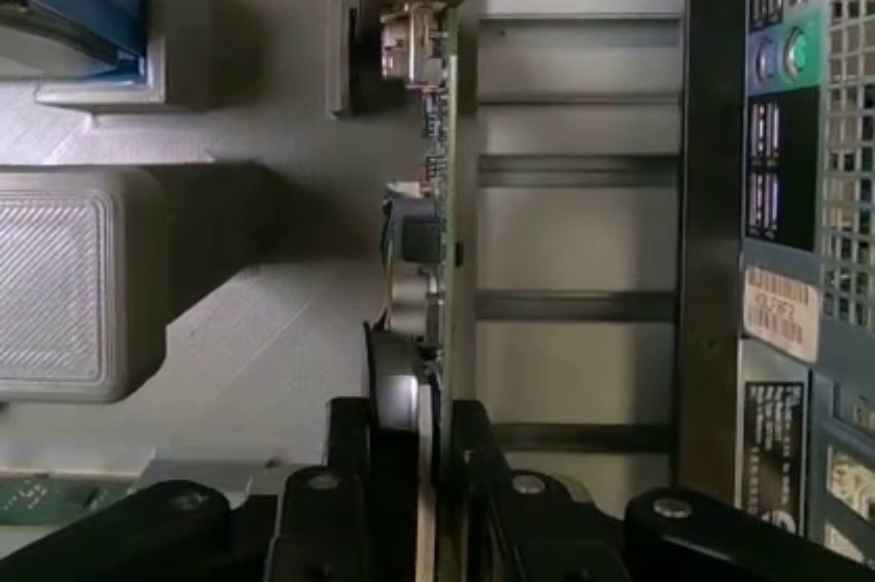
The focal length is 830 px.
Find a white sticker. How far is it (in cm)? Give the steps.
Location: (784, 307)
Edges: (779, 347), (783, 277)
Apparent span = √((783 − 779)² + (347 − 277)²) = 70 px
Physical span ≈ 1.7 cm
Distance from the camera = focal length × physical span ÷ apparent span = 830 × 1.7 ÷ 70 = 20.2 cm
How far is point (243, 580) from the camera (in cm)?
10.0
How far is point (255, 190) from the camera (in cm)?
23.5
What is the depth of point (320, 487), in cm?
10.9
